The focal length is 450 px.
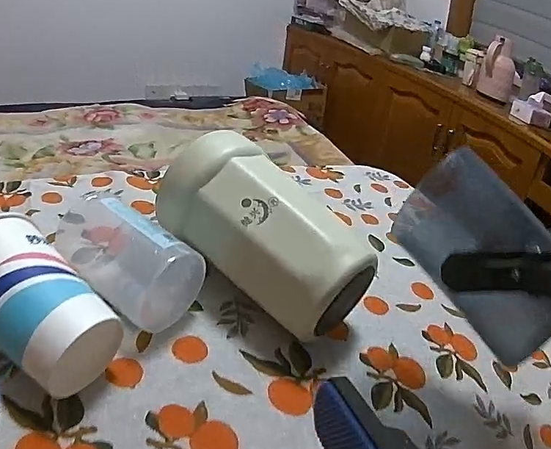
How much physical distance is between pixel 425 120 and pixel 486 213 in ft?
5.112

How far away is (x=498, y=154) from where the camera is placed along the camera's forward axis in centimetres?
137.3

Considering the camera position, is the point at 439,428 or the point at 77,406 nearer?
the point at 77,406

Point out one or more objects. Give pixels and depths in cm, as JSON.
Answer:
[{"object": "orange-print fleece blanket", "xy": [163, 433], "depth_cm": 20.1}]

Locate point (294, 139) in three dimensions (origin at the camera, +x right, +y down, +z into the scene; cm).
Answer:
(6.3, -25.0, 133.5)

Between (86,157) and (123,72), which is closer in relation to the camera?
(86,157)

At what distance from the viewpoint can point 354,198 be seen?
48.0 cm

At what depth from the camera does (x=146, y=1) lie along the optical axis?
6.306 feet

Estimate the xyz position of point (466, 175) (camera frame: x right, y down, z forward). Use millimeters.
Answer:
(97, -25, 210)

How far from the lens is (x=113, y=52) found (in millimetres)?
1974

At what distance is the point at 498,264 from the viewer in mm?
184

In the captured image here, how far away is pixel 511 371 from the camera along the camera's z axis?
30.5 centimetres

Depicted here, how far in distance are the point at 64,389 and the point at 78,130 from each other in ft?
3.699

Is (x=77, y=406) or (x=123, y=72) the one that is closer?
(x=77, y=406)

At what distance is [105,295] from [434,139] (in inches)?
62.26

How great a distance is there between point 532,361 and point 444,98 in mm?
1411

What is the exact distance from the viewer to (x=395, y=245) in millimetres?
416

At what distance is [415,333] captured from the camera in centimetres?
31.5
